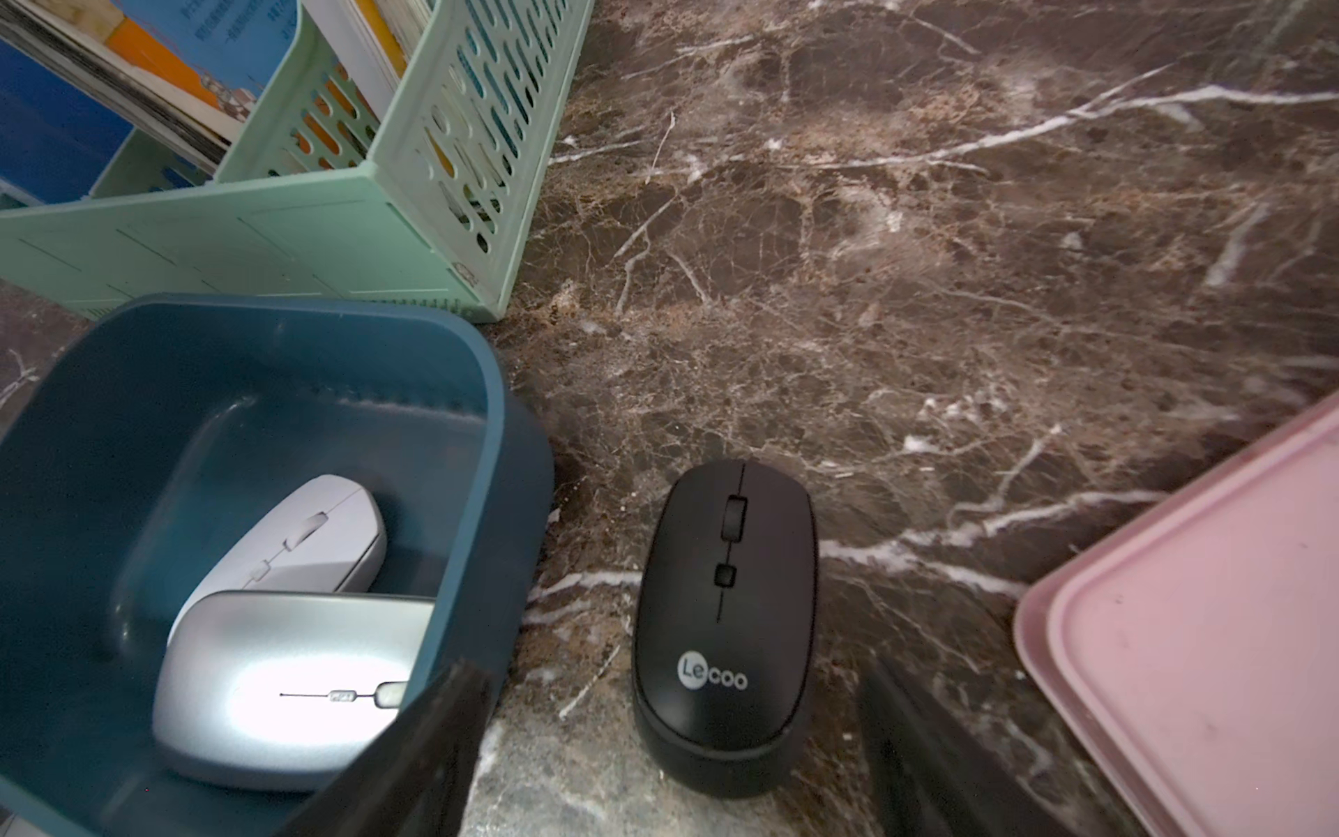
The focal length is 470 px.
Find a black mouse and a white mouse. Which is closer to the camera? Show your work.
Black mouse: at (727, 605), depth ≈ 14.4 cm
White mouse: at (314, 547), depth ≈ 19.0 cm
Compare the depths: 14.4 < 19.0
Closer: black mouse
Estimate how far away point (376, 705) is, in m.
0.15
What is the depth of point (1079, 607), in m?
0.13
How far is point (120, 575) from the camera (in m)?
0.23
